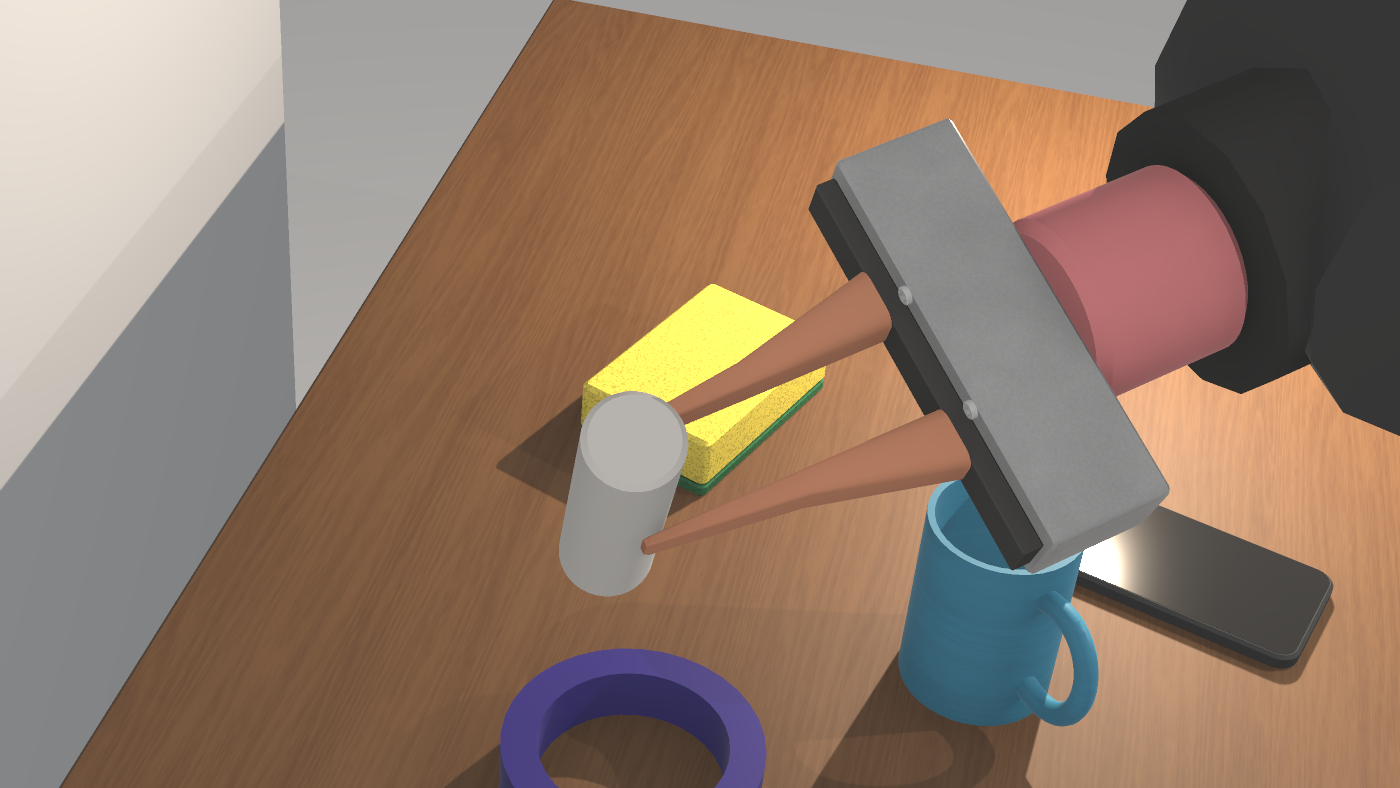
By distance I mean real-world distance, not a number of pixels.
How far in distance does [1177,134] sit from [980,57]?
2.83 m

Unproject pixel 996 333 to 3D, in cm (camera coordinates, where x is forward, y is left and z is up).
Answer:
(54.1, -7.4, 1.5)

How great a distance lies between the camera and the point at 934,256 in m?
0.55

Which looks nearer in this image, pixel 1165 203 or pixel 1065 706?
pixel 1165 203

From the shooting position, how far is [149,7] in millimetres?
1243

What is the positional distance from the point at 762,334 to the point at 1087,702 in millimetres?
280

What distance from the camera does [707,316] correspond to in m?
1.07

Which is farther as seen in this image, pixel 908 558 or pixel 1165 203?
pixel 908 558

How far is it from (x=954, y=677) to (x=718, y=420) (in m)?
0.18

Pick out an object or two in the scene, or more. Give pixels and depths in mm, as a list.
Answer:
- mug (990, 625): 871 mm

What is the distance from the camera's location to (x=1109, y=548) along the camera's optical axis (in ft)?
3.25

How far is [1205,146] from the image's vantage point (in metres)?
0.55

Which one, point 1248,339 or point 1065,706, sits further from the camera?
point 1065,706

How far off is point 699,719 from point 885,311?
371mm

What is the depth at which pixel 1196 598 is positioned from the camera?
96.8cm

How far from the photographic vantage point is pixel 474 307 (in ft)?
3.65

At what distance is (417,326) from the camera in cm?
109.4

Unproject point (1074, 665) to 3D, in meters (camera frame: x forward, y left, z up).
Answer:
(0.853, -0.147, -0.107)
